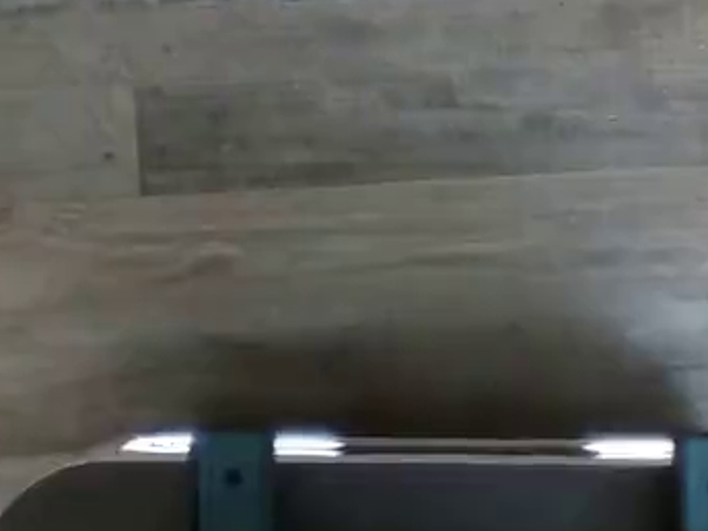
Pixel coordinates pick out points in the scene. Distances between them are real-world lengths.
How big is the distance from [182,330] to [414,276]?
185 millimetres

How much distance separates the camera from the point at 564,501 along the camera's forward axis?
620 mm

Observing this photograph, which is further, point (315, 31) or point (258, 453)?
point (315, 31)

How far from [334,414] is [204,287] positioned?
0.461ft

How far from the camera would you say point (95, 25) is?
3.149 ft

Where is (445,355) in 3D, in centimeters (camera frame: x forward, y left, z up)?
(94.7, -7.0, -6.9)

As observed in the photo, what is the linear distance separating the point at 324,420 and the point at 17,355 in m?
0.244

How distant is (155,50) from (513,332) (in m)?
0.350

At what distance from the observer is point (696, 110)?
3.074 feet

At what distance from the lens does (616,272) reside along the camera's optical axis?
0.940 m

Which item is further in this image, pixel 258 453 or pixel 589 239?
pixel 589 239

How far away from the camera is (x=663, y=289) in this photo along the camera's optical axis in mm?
938

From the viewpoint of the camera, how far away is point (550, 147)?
0.942 metres

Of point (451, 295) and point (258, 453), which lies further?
point (451, 295)

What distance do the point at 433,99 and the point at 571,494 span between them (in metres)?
0.408

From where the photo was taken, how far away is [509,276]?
3.095ft

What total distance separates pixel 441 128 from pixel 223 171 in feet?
0.560

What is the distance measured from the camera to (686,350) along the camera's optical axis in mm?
939

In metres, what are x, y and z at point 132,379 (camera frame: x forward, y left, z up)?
(0.960, 0.172, -0.089)

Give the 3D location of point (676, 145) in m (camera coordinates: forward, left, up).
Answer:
(0.938, -0.243, 0.091)

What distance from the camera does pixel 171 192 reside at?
95.7cm
